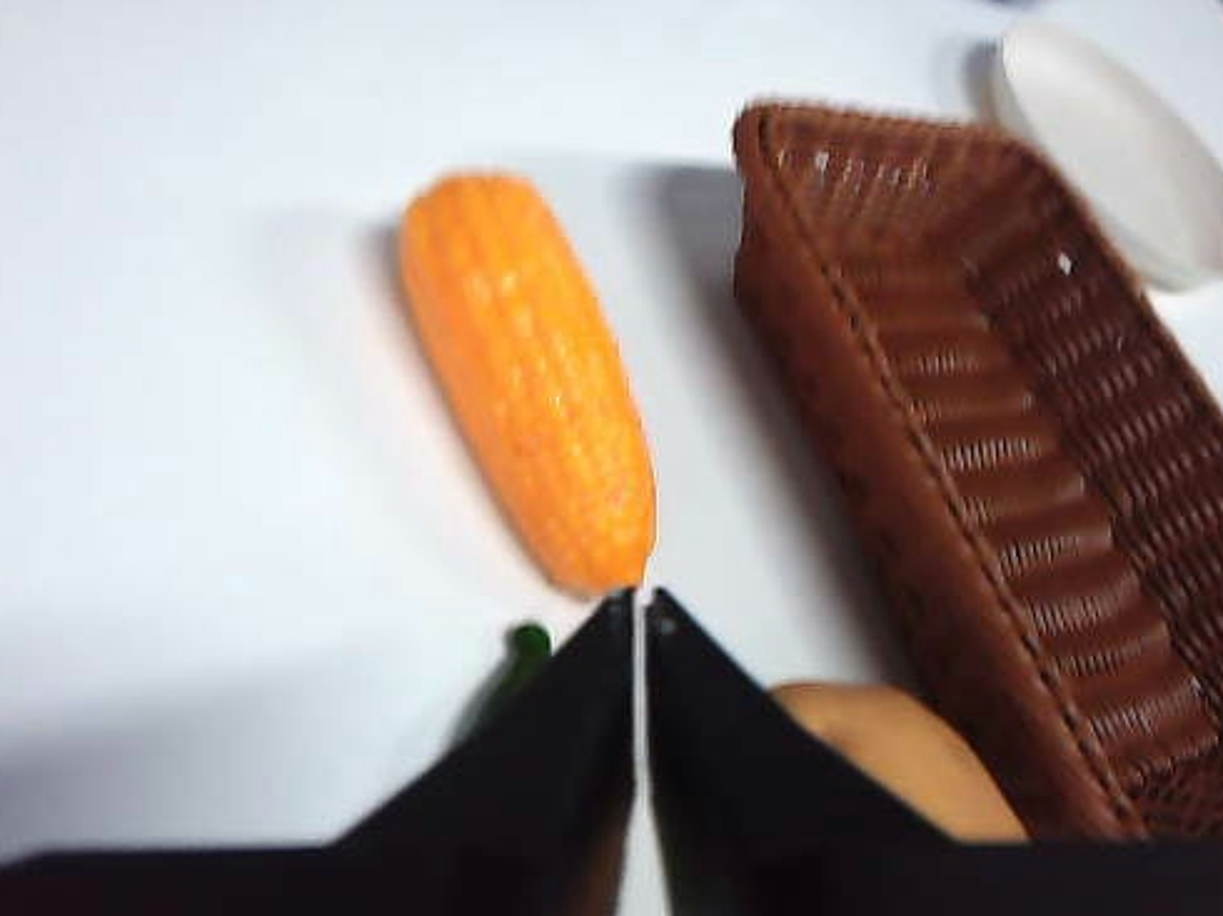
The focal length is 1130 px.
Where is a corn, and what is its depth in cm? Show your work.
Pixel: (527, 373)
Opposite edges: (453, 420), (617, 346)
Size in pixels = √((617 − 453)² + (420 − 346)²) = 180 px
Real size ≈ 5.2 cm
Distance from the camera = focal length × real size / size in pixels = 1130 × 5.2 / 180 = 32.6 cm
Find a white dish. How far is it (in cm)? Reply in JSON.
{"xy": [1121, 148], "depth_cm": 71.1}
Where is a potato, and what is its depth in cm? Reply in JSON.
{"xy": [897, 760], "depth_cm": 27.7}
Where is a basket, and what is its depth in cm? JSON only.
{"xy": [1071, 522], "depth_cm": 45.0}
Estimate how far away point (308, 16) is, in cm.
41.4
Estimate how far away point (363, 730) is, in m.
0.280
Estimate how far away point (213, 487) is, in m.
0.294
